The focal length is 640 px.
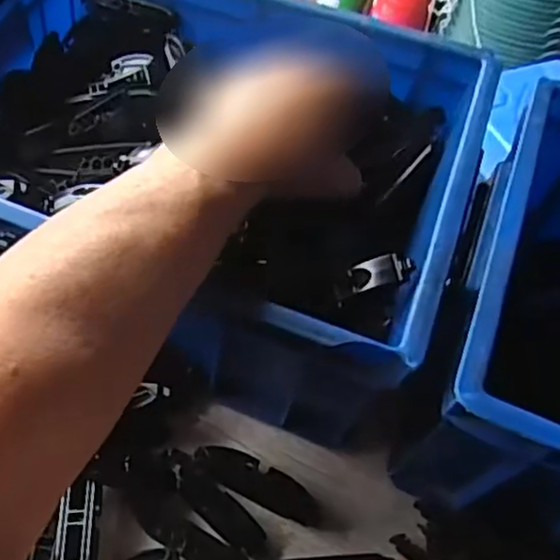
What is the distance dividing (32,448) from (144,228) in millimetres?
105

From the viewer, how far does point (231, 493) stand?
380 mm

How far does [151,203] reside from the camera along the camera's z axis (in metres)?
0.28

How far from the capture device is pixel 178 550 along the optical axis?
34.9 centimetres

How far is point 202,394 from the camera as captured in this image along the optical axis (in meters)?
0.41

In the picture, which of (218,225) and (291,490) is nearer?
(218,225)

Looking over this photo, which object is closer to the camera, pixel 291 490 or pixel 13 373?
pixel 13 373

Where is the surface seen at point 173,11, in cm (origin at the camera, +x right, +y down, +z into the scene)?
(-8.3, -20.2, 49.1)

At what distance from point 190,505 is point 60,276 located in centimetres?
19.9

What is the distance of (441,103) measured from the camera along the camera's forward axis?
487 mm

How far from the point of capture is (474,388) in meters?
0.31

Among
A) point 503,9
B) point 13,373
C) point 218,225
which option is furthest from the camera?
point 503,9

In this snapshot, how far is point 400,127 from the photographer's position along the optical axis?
496 millimetres

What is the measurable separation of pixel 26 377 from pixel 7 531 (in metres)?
0.05

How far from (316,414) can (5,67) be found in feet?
1.09

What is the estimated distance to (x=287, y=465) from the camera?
0.40 meters

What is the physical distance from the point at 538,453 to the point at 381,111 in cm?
27.7

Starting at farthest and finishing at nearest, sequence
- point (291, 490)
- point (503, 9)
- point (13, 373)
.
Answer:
point (503, 9) > point (291, 490) > point (13, 373)

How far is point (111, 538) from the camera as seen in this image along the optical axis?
361 millimetres

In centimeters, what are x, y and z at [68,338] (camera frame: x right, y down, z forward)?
(-7.5, 2.1, 21.8)

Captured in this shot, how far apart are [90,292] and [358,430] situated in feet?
0.74

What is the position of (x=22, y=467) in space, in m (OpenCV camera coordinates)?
(-0.086, 0.062, 0.199)
